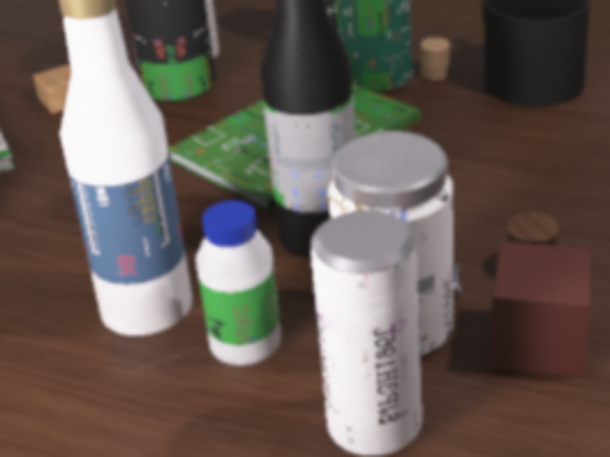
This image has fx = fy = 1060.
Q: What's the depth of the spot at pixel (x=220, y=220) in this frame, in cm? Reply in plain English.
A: Maybe 62.6 cm.
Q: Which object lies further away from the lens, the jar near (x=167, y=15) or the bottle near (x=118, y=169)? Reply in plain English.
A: Farther: the jar
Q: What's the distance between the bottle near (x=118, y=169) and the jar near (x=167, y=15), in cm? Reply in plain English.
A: Approximately 31.5 cm.
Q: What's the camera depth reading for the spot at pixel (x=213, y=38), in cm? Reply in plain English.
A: Looks like 102.1 cm.
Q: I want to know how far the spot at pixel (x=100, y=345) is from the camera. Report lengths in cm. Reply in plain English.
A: Around 69.4 cm.
